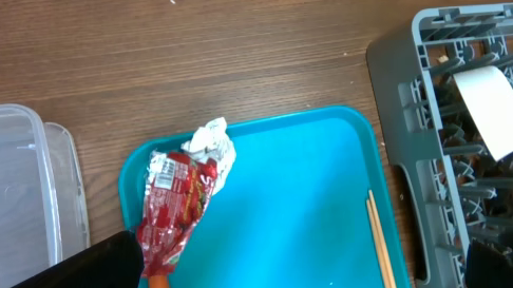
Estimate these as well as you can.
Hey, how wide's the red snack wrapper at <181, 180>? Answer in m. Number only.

0.057

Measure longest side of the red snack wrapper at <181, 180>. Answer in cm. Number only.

12.6

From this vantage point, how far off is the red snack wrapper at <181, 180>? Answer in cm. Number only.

35.9

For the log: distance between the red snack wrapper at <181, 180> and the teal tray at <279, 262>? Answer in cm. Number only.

15.0

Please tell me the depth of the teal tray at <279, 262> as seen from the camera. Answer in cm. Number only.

40.5

